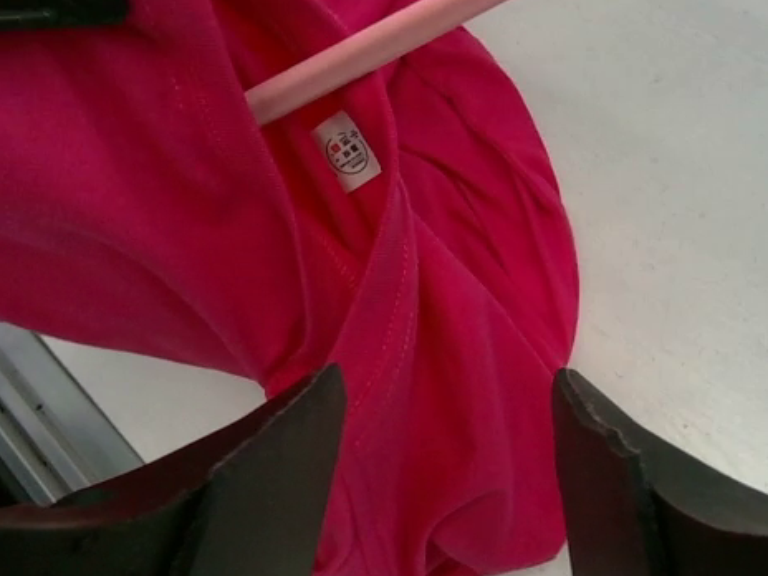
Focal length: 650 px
If I'm looking through this camera, how far away is the small white label near column 343, row 144 (inches)? Just the number.
8
I'd like the real length of the small white label near column 343, row 144, please. In inches, please. Just the number.
1
